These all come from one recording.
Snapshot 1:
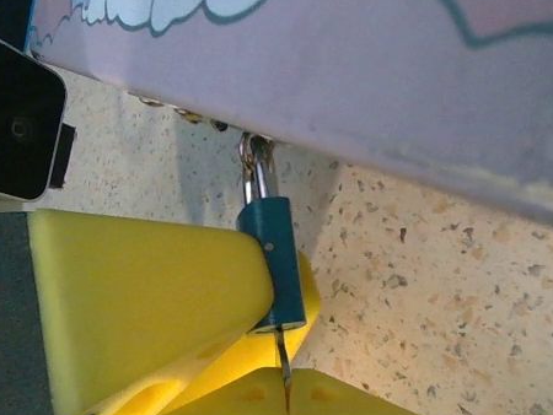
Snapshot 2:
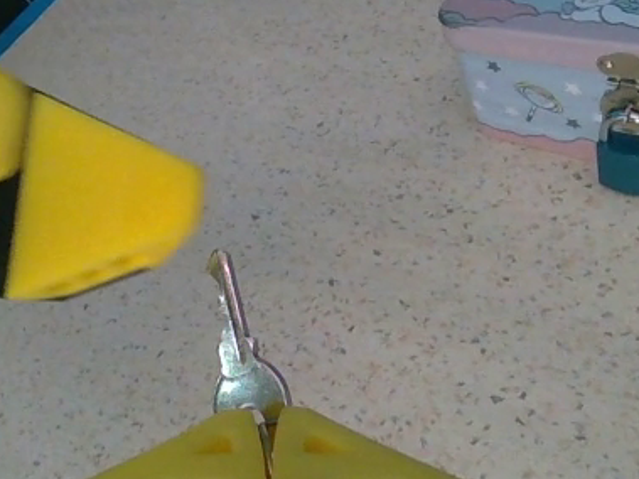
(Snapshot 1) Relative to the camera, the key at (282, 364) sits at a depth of 9.0 cm.
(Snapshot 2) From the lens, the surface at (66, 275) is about 15.7 cm away.
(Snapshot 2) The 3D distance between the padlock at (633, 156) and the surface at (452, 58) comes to 14.6 cm.
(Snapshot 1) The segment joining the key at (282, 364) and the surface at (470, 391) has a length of 4.4 cm.
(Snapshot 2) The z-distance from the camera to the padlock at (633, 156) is 27.8 cm.
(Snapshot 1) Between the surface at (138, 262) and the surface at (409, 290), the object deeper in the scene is the surface at (409, 290).
